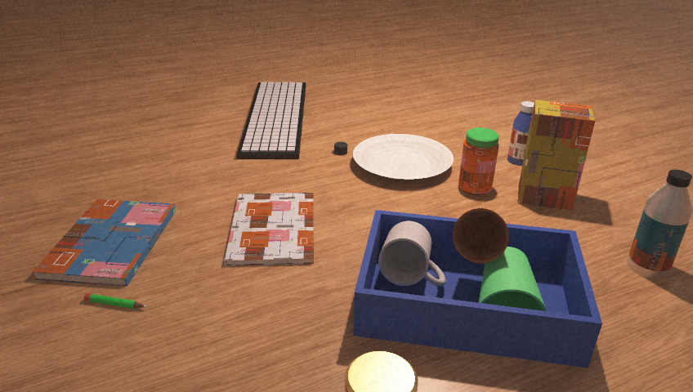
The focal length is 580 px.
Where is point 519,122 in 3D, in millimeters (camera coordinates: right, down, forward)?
(347, -148, 1156)

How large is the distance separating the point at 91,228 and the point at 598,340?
792 millimetres

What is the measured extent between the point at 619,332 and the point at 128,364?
0.65 m

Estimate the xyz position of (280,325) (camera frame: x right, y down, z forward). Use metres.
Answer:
(-0.090, 0.176, 0.784)

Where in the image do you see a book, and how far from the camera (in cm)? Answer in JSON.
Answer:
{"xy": [106, 243], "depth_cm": 91.6}

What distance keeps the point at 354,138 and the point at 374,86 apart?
339 millimetres

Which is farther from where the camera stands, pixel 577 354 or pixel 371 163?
pixel 371 163

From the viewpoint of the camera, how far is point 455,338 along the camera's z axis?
0.74m

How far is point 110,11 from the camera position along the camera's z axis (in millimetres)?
2292

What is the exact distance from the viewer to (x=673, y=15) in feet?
7.66

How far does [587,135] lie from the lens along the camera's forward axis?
0.97 meters

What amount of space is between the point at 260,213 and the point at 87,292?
30.2cm

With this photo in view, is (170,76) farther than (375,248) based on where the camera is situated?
Yes

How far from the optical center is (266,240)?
936 mm

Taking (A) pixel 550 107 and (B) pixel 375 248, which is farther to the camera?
(A) pixel 550 107

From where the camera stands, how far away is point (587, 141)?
0.97 m

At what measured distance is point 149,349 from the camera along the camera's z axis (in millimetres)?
743

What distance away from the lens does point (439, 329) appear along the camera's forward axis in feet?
2.42

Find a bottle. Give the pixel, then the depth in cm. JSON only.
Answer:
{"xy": [520, 134], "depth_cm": 116.2}

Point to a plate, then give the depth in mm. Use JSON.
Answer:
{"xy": [403, 156], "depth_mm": 1216}
